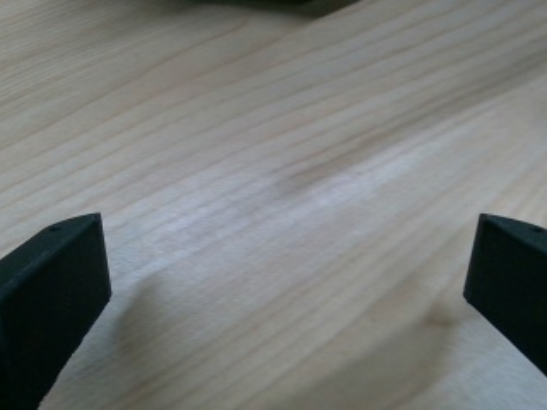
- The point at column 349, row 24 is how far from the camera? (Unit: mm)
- 100 mm
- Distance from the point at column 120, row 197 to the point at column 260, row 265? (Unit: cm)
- 3.2 cm
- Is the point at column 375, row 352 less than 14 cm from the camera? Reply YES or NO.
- YES
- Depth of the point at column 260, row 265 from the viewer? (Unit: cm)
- 7.0 cm
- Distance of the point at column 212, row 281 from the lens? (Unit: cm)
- 6.9 cm
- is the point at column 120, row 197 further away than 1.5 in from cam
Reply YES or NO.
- YES
